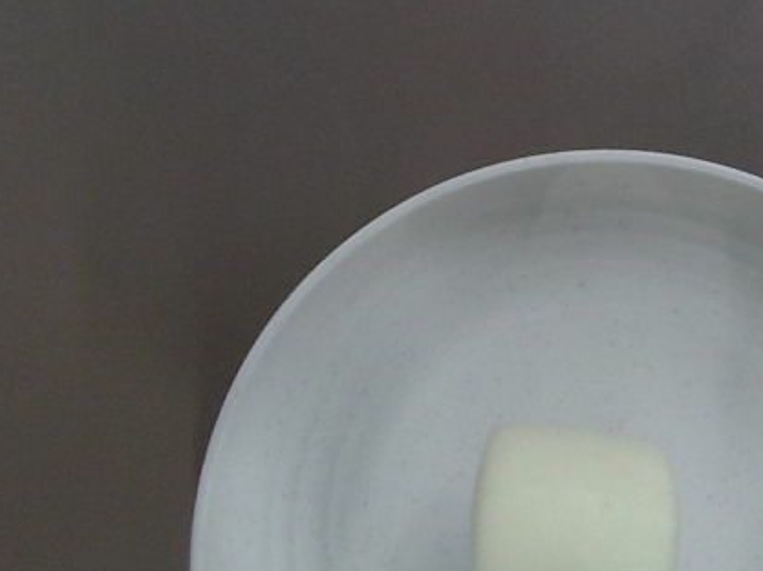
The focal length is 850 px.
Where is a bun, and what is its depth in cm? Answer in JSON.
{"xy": [573, 527], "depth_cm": 14.7}
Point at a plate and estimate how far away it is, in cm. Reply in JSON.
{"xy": [357, 385], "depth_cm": 21.0}
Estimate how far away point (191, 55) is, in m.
0.231
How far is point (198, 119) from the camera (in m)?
0.230
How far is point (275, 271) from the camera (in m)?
0.226
